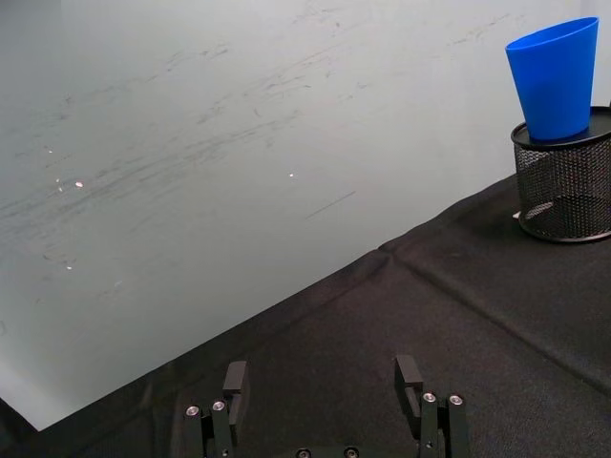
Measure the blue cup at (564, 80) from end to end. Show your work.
Physical size ≈ 9.5 cm
Opposite edges: (550, 27), (578, 132)
Size in pixels = √((578 - 550)² + (132 - 27)²) = 109 px
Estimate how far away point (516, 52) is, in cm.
29.6
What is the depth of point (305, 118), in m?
0.674
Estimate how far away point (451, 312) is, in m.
0.322
